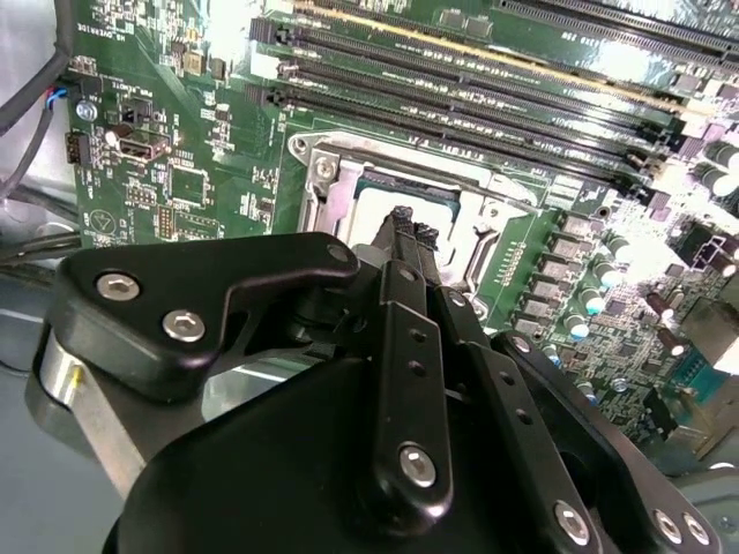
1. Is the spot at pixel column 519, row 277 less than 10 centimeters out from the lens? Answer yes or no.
No.
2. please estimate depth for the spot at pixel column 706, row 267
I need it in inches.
7.6
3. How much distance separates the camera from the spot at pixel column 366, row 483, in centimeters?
6.1
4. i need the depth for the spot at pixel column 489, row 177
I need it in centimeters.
18.1
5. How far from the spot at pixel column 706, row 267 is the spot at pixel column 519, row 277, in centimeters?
7.7
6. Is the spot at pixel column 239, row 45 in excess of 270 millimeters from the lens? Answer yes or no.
No.
